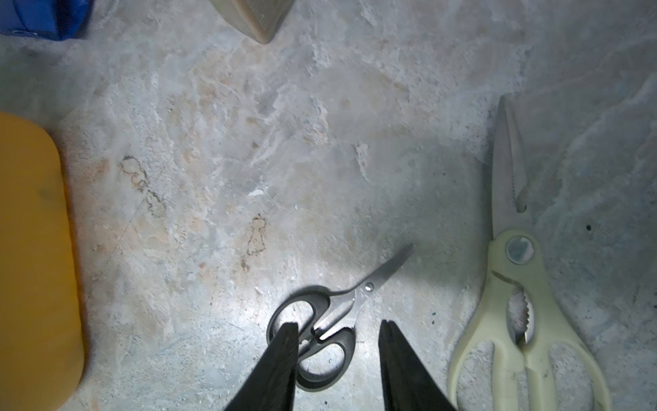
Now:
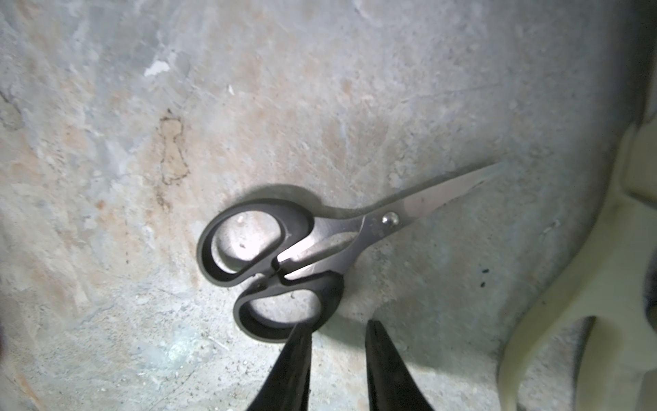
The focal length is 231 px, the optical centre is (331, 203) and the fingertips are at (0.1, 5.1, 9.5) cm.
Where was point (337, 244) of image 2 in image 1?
[344, 309]
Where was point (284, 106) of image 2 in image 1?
[324, 217]
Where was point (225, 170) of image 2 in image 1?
[287, 248]
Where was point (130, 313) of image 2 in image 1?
[203, 342]
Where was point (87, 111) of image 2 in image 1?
[209, 210]
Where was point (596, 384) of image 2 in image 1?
[498, 385]
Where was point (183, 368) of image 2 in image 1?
[234, 386]
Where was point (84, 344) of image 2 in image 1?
[159, 368]
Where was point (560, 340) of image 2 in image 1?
[480, 359]
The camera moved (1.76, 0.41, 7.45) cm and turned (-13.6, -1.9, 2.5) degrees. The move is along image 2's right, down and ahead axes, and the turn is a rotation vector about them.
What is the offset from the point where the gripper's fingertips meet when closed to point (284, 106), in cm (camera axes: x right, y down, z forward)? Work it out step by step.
Match in image 1: (324, 217)
Lens distortion: small, but non-square pixels can throw off triangulation
Depth by eye ≈ 8.5 cm
Right of the camera ≈ -1.7 cm
Down from the camera ≈ -3.3 cm
Offset = (right, down, depth) - fingertips = (-1.7, -3.3, 8.5) - (0.1, 5.1, 9.5) = (-1.8, -8.4, -1.0) cm
Between the fingers? no
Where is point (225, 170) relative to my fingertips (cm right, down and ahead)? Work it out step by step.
Match in image 1: (287, 248)
Lens distortion: small
Without the rotation = (287, 248) rotated by (13.6, 1.9, -2.5) degrees = (296, 194)
Disparity in x = 296 - 225 = 71 px
Pixels from centre = 296 - 331 = -35 px
Depth = (focal length · move right - pixels from centre · move ahead) / disparity = (231 · 1.76 - (-35) · 7.45) / 71 = (406.56 - (-260.75)) / 71 = 667.31 / 71 = 9.4 cm
Right of the camera = (x - centre x) · depth / focal length = (225 - 331) · 9.4 / 231 = -4.3 cm
Down from the camera = (y - centre y) · depth / focal length = (170 - 203) · 9.4 / 231 = -1.3 cm
Offset = (right, down, depth) - fingertips = (-4.3, -1.3, 9.4) - (0.1, 5.1, 9.5) = (-4.4, -6.4, -0.1) cm
Between the fingers? no
